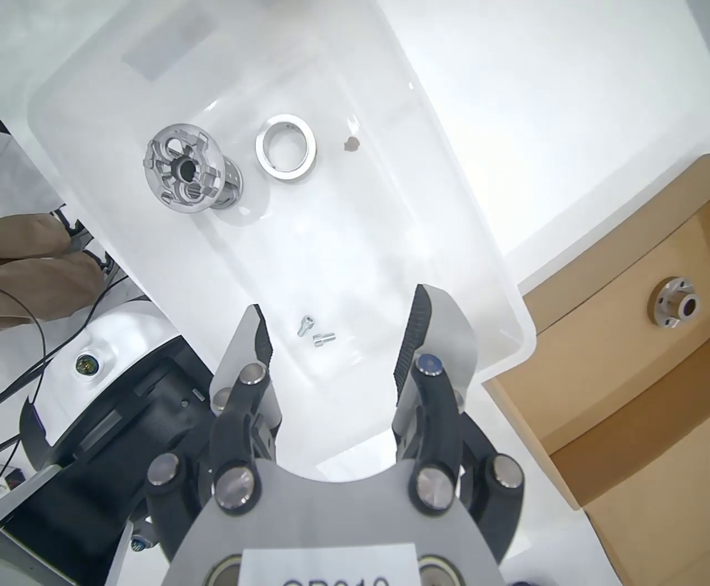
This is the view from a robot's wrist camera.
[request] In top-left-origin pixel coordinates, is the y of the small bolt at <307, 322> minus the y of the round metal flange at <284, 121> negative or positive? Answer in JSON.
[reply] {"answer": "positive"}
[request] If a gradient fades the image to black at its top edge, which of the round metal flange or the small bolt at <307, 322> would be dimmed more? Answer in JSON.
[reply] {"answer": "the round metal flange"}
